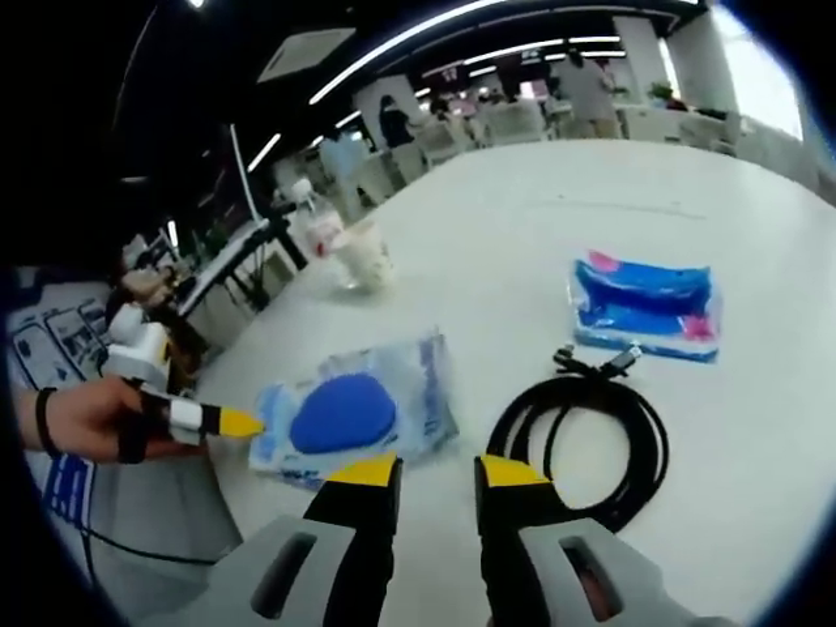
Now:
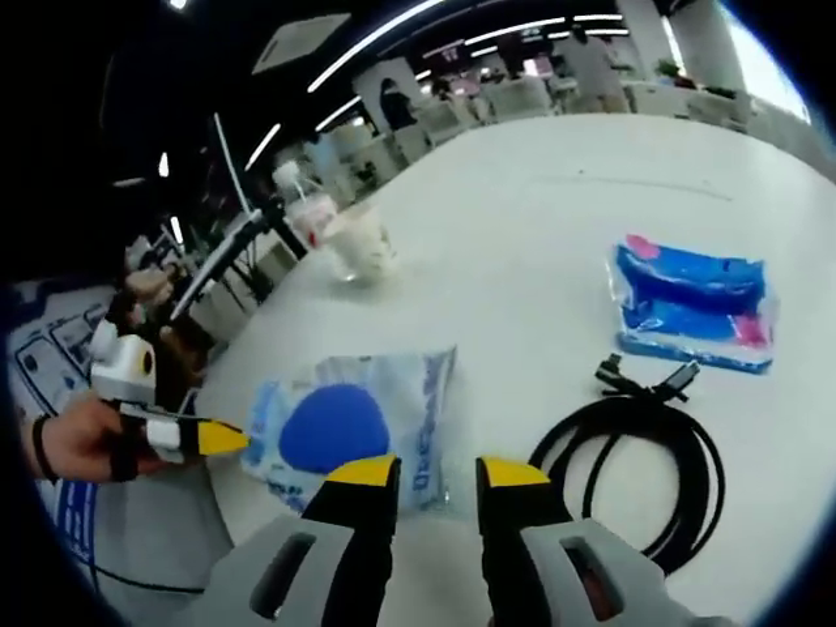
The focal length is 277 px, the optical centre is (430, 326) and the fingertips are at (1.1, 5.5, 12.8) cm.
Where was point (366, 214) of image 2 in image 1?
[369, 230]
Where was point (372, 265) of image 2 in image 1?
[374, 275]
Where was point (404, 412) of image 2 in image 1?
[406, 385]
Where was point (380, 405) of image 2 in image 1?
[386, 386]
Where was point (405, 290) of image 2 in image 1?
[401, 297]
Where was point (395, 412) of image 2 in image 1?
[399, 388]
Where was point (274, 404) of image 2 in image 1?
[280, 404]
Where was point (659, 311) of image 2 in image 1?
[611, 313]
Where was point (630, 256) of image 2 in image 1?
[586, 269]
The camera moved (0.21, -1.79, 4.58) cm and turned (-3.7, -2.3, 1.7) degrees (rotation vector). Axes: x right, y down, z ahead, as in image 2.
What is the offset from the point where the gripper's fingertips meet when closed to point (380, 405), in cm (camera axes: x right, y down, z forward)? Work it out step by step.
In image 1: (386, 386)
Lens distortion: small
Without the rotation = (386, 386) rotated by (3.7, 2.3, -1.7) degrees = (399, 368)
Shift in y = 368 - 405 = -37 px
Pixels from centre = 368 - 326 = 42 px
Depth = (focal length · move down - pixels from centre · move ahead) / shift = (277 · (-1.79) - 42 · 4.58) / (-37) = (-495.83 - 192.36) / (-37) = -688.19 / (-37) = 18.6 cm
Right of the camera ≈ -3.5 cm
Down from the camera ≈ 5.5 cm
From the fingertips = (right, down, depth) - fingertips = (-3.5, 5.5, 18.6) - (1.1, 5.5, 12.8) = (-4.6, 0.0, 5.8) cm
Would closing now pinch that exact spot? no
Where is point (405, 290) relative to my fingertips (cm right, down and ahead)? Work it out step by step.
In image 1: (401, 297)
Lens distortion: small
Without the rotation = (401, 297) rotated by (3.7, 2.3, -1.7) degrees = (411, 280)
Shift in y = 280 - 290 = -10 px
Pixels from centre = 280 - 326 = -46 px
Depth = (focal length · move down - pixels from centre · move ahead) / shift = (277 · (-1.79) - (-46) · 4.58) / (-10) = (-495.83 - (-210.68)) / (-10) = -285.15 / (-10) = 28.5 cm
Right of the camera = (x - centre x) · depth / focal length = (405 - 430) · 28.5 / 277 = -2.6 cm
Down from the camera = (y - centre y) · depth / focal length = (290 - 326) · 28.5 / 277 = -3.7 cm
From the fingertips = (right, down, depth) - fingertips = (-2.6, -3.7, 28.5) - (1.1, 5.5, 12.8) = (-3.7, -9.2, 15.7) cm
Would closing now pinch that exact spot? no
